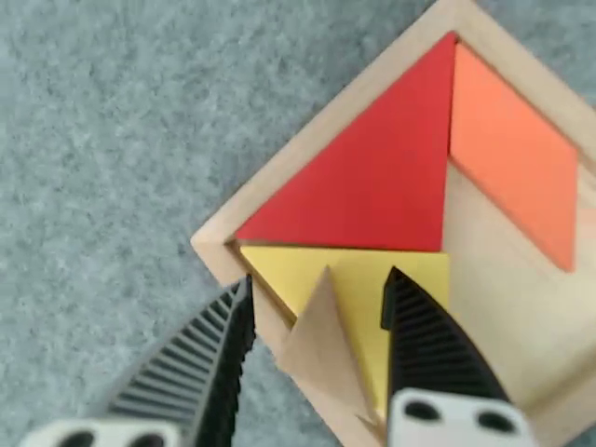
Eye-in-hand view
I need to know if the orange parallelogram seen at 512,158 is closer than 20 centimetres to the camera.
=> yes
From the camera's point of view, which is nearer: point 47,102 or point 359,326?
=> point 359,326
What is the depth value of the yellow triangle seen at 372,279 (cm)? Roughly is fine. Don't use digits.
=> fourteen centimetres
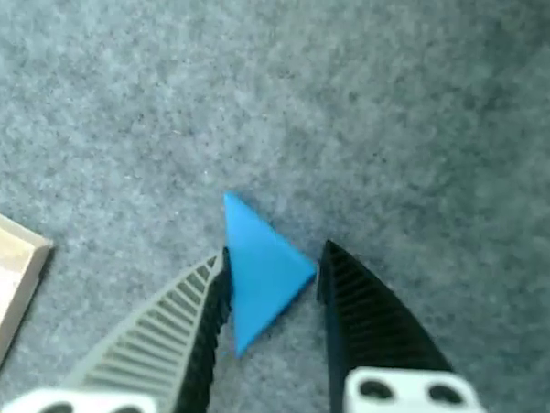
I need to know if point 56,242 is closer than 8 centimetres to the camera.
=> no
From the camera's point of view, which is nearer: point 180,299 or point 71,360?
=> point 180,299
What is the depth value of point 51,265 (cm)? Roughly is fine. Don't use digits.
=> fifteen centimetres
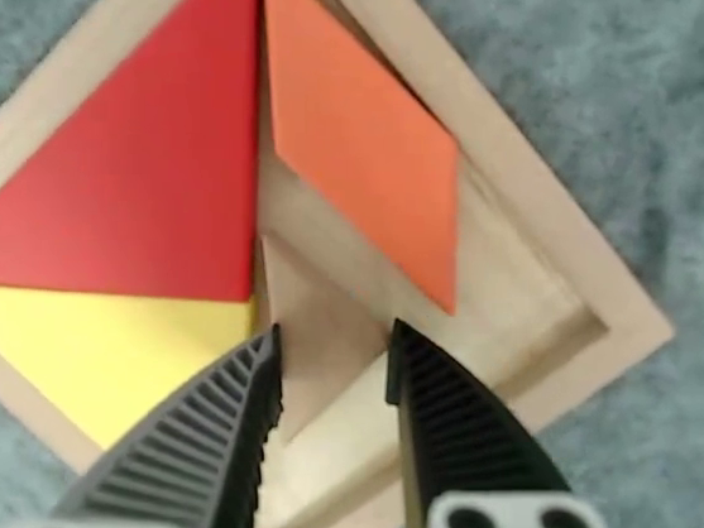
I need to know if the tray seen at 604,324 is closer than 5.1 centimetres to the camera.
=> no
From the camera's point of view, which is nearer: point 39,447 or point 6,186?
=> point 6,186
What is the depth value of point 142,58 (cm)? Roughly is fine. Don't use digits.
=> eleven centimetres
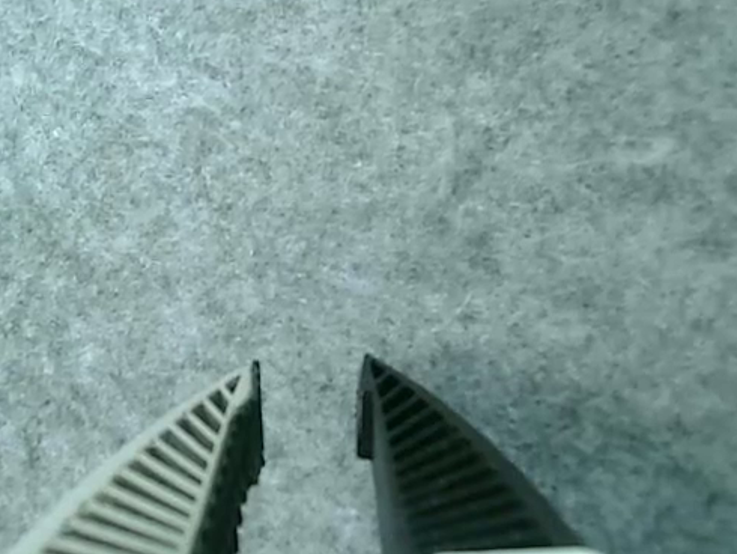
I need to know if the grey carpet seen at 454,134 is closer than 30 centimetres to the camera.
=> yes
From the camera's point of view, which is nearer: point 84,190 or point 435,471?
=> point 435,471
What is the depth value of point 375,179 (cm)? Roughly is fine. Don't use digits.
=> sixteen centimetres
